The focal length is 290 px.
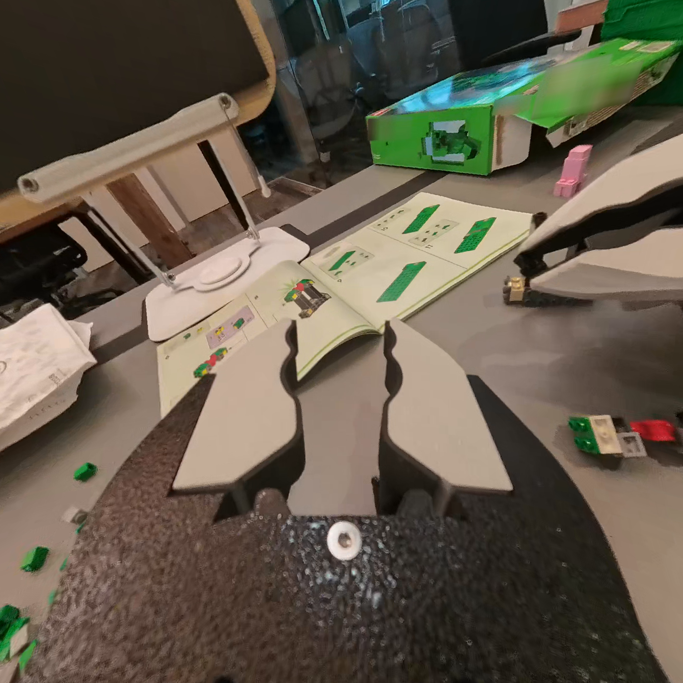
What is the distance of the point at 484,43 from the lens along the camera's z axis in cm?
97.2

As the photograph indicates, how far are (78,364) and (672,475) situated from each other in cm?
41.8

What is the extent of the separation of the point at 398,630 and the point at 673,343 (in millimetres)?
224

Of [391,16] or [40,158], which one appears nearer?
[40,158]

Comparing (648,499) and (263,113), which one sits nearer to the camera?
(648,499)

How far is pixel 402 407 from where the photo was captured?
0.081m

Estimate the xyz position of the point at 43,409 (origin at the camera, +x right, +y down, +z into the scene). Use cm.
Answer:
(-25.9, 5.9, 25.0)

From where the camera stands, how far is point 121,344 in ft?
1.163

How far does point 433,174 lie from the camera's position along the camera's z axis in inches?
17.15

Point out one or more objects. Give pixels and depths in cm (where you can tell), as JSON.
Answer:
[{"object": "green Lego box", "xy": [443, 140], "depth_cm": 39.7}, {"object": "white stand", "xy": [221, 273], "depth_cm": 38.5}, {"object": "white paper bag", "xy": [33, 362], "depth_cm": 28.3}, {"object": "grey table", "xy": [462, 362]}, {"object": "open instruction booklet", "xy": [369, 280], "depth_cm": 28.8}]

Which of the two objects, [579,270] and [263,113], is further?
[263,113]

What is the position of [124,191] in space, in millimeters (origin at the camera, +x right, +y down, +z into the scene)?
(-1411, -978, 1865)

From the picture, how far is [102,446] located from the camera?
241 millimetres

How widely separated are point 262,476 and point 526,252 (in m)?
0.156

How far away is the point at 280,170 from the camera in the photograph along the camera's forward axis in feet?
11.994

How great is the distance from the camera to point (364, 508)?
0.500 feet

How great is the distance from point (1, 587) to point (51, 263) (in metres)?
1.988

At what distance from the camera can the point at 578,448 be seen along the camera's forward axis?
142mm
